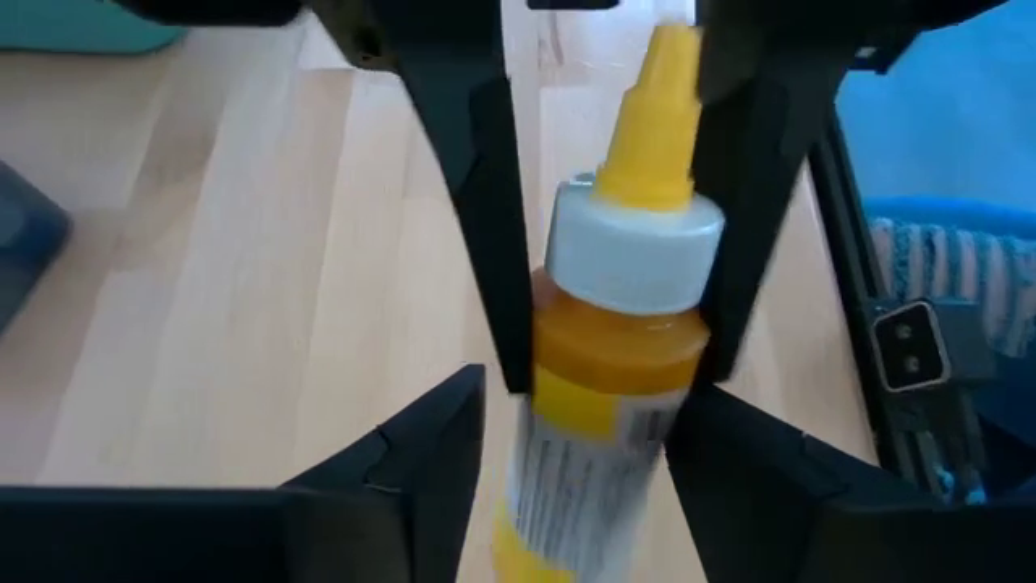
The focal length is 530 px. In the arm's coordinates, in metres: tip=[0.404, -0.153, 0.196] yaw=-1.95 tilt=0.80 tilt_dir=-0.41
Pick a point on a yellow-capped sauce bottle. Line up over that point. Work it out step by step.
Yellow-capped sauce bottle: at (624, 326)
Spot straight below the gripper: (571, 388)
Offset right in the image ≈ 0.006 m
Offset up in the image ≈ 0.002 m
Image right, in the arm's axes = (cos(yaw), sin(yaw)) = (cos(-1.95), sin(-1.95)) = (-0.370, -0.929)
Image up, in the arm's axes = (-sin(yaw), cos(yaw)) = (0.929, -0.370)
Move = offset right × image right + offset up × image up = 0.006 × (-0.370, -0.929) + 0.002 × (0.929, -0.370) = (0.000, -0.006) m
Goal = tip + move = (0.404, -0.153) + (0.000, -0.006) = (0.404, -0.159) m
Distance to move = √(0.000² + (-0.006)²) = 0.006 m
Already lined up (within 0.02 m)? 0.006 < 0.02, so yes
